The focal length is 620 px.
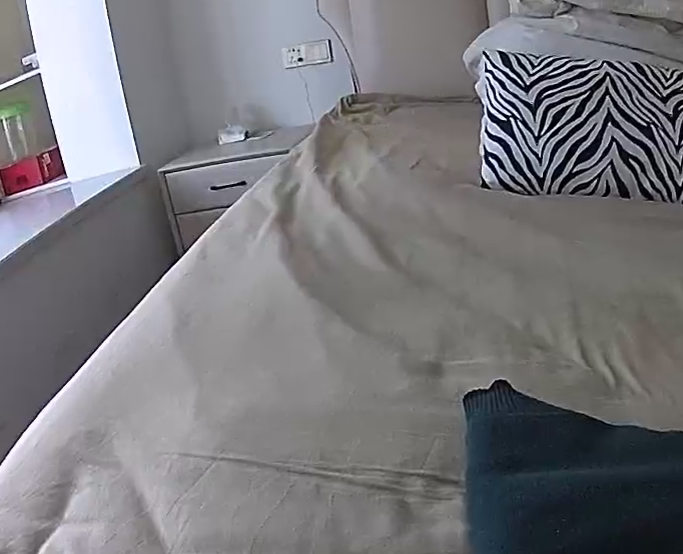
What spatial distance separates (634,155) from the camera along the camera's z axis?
91.9 centimetres

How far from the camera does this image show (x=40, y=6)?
5.902ft

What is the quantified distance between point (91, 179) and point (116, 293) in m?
0.492

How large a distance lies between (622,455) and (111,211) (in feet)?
5.586

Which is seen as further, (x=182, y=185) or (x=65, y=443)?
(x=182, y=185)

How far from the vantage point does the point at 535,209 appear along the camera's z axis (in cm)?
85.8

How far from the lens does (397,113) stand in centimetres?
173.9

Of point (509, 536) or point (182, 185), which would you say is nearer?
point (509, 536)

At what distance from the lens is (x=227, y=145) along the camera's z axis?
210.5 cm

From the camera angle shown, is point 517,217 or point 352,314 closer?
point 352,314

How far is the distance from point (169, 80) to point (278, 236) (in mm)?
1563

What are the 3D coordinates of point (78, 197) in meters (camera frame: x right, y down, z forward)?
(-0.798, -0.279, 1.767)

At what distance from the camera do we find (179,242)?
207.0 cm

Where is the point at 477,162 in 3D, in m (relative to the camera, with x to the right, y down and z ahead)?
(0.249, -0.224, 1.138)

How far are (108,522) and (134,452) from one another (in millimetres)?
78

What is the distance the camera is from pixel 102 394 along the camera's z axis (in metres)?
0.552

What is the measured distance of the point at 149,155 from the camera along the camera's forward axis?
2.047 meters
